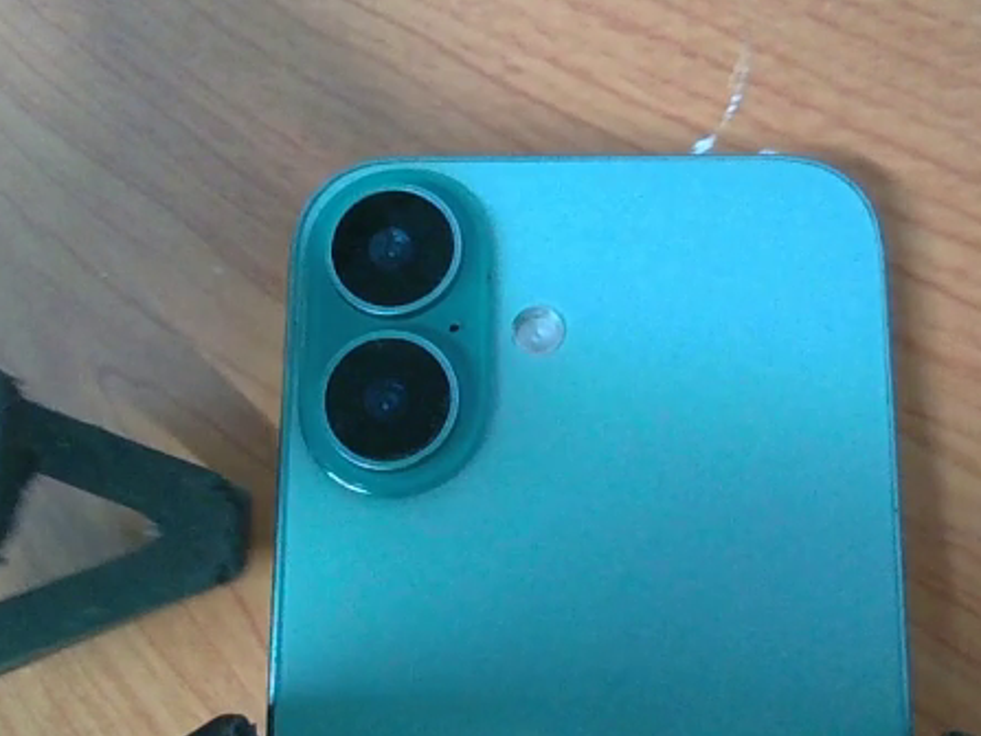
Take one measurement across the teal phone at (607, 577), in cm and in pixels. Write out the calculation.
Real size ≈ 6.9 cm
Edges: (275, 577), (903, 577)
Apparent size = 903 - 275 = 628 px
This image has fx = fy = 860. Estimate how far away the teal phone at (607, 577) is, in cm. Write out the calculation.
Depth = focal length · real size / apparent size = 860 · 6.9 / 628 = 9.4 cm
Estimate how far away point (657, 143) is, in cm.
12.5
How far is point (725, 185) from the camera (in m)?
0.103
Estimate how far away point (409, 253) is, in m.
0.100
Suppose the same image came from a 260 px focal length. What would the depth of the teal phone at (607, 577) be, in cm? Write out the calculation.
Depth = focal length · real size / apparent size = 260 · 6.9 / 628 = 2.9 cm
